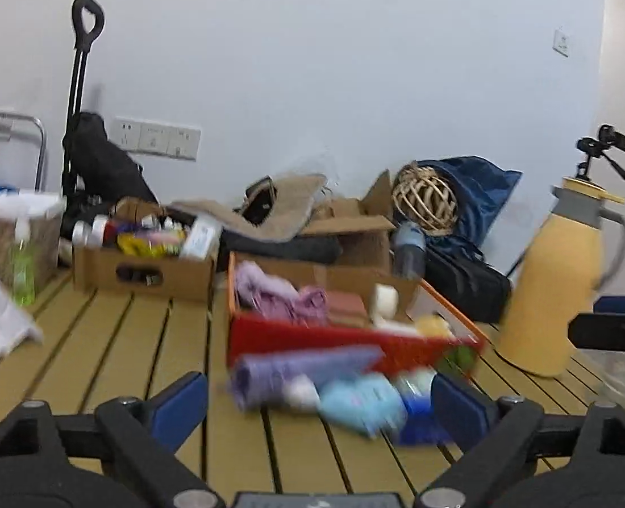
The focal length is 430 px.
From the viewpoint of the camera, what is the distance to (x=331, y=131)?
1205 millimetres

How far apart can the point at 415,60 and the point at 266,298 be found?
3.239 ft

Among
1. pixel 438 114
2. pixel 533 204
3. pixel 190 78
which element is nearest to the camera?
pixel 190 78

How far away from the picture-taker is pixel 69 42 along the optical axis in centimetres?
96.9

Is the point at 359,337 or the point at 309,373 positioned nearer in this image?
the point at 309,373

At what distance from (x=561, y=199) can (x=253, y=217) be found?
68.7cm

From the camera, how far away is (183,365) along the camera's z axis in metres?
0.454

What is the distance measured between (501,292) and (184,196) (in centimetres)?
91.0

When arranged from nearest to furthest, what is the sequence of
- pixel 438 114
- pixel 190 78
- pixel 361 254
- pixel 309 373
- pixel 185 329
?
pixel 309 373
pixel 185 329
pixel 361 254
pixel 190 78
pixel 438 114

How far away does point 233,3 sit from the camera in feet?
3.432

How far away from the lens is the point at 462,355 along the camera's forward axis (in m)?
0.518

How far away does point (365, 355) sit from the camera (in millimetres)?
417

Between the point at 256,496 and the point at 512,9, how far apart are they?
1.625 metres

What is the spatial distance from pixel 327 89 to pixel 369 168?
26.9 cm

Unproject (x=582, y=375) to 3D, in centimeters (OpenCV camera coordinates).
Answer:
(47.5, 20.9, 61.3)

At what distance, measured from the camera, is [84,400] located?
1.139 feet

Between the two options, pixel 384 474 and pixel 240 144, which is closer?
pixel 384 474

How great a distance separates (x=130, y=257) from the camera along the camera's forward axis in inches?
22.78

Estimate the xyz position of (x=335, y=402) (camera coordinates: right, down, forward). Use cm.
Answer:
(2.2, 14.4, 39.7)

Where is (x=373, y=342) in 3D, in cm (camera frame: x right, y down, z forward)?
(7.2, 10.4, 48.7)

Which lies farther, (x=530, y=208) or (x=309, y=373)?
(x=530, y=208)

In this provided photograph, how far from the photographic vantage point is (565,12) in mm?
1239

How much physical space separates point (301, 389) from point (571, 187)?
51.2 cm
